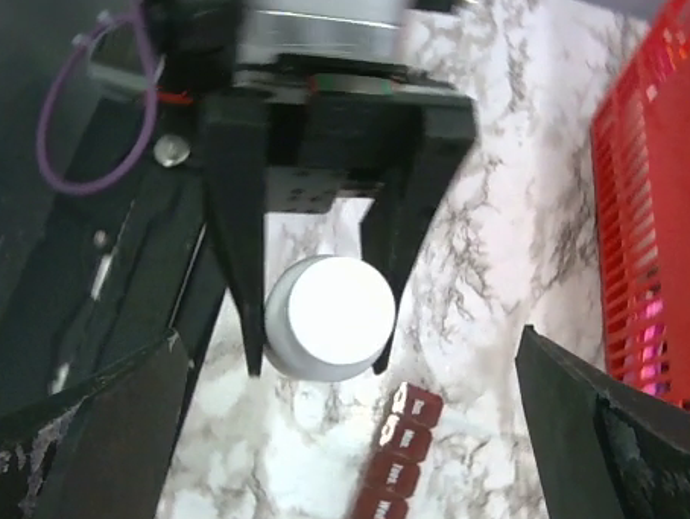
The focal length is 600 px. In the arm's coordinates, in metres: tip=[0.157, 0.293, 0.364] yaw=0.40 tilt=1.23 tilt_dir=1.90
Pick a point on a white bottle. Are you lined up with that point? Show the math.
White bottle: pixel (330, 309)
Where the gripper would land if lowered vertically: (274, 450)
Error right in the picture: about 0.002 m
Error up in the picture: about 0.028 m
Picture right, in the arm's axes = (cos(yaw), sin(yaw)) = (cos(0.40), sin(0.40)) = (0.921, 0.389)
Picture up, in the arm's axes = (-sin(yaw), cos(yaw)) = (-0.389, 0.921)
Move = error right * picture right + error up * picture up = 0.002 * (0.921, 0.389) + 0.028 * (-0.389, 0.921) = (-0.009, 0.027) m
Goal = tip + move = (0.157, 0.293) + (-0.009, 0.027) = (0.148, 0.320) m
Length of the move = sqrt((-0.009)^2 + 0.027^2) = 0.028 m
Lined up (within 0.02 m)? 0.028 >= 0.02, so no
